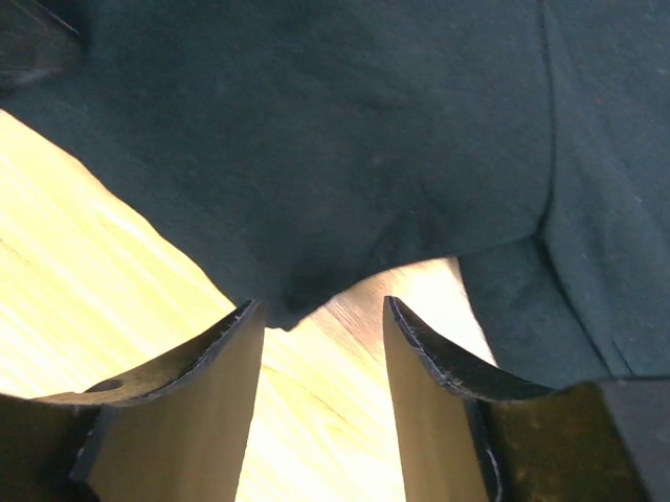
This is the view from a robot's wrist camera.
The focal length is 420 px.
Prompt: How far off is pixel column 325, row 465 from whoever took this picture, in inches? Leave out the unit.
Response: 8.3

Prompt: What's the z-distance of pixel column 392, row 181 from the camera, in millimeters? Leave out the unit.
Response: 151

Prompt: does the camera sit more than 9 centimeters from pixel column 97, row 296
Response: Yes

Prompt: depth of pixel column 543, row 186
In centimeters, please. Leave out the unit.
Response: 14.3

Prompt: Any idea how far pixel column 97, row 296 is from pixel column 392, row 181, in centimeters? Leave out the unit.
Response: 15.2

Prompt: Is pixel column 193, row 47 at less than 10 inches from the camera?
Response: Yes

